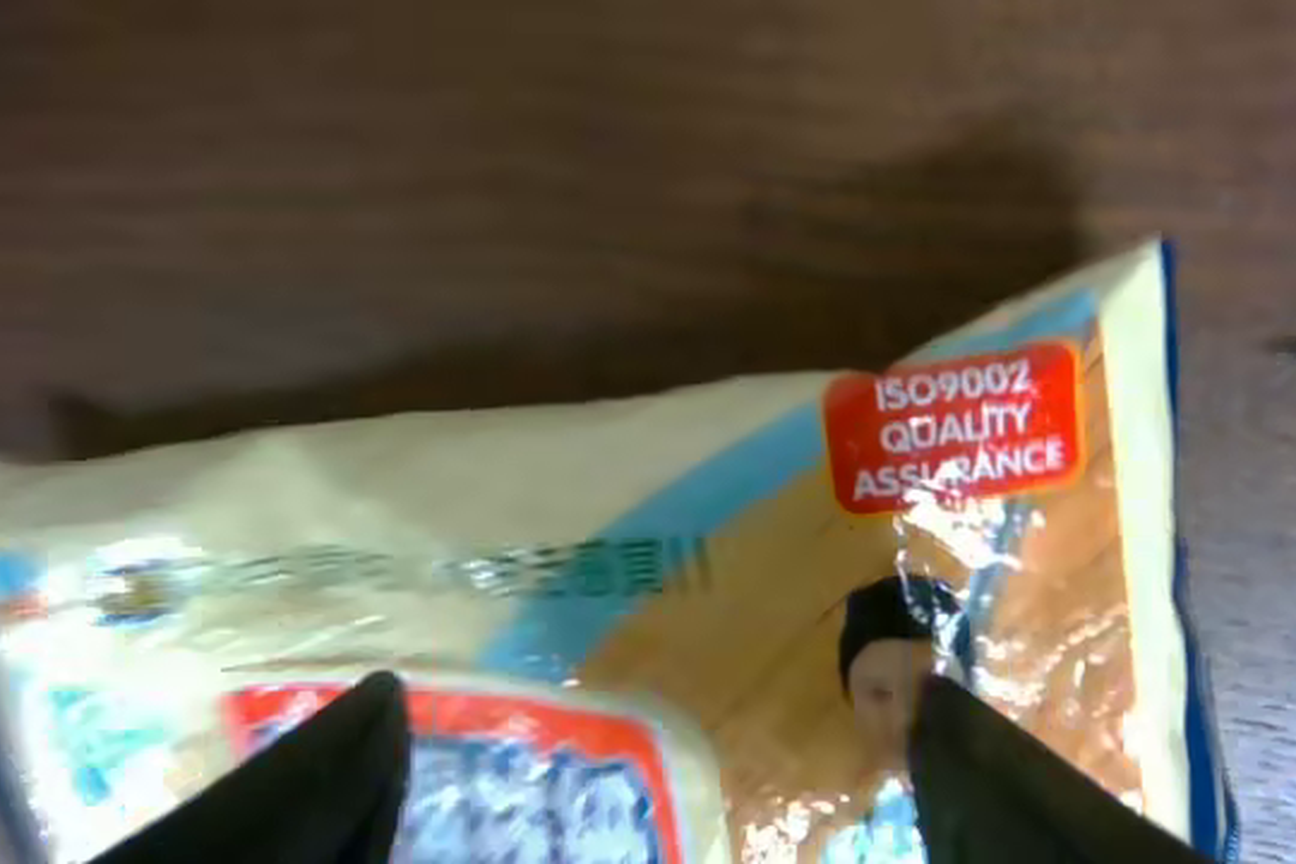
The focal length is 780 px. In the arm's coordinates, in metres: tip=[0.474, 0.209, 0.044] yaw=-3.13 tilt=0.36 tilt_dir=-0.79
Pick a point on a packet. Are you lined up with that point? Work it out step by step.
Packet: at (846, 541)
Where the gripper would land: (722, 581)
Gap right in the picture ≈ 0.022 m
Gap up in the picture ≈ 0.019 m
Picture right, in the arm's axes = (cos(yaw), sin(yaw)) = (cos(-3.13), sin(-3.13)) = (-1.000, -0.012)
Picture up, in the arm's axes = (-sin(yaw), cos(yaw)) = (0.012, -1.000)
Move = gap right * picture right + gap up * picture up = 0.022 * (-1.000, -0.012) + 0.019 * (0.012, -1.000) = (-0.022, -0.019) m
Goal = tip + move = (0.474, 0.209) + (-0.022, -0.019) = (0.452, 0.190) m
Distance to move = sqrt((-0.022)^2 + (-0.019)^2) = 0.029 m
Lined up (within 0.02 m)? 0.029 >= 0.02, so no
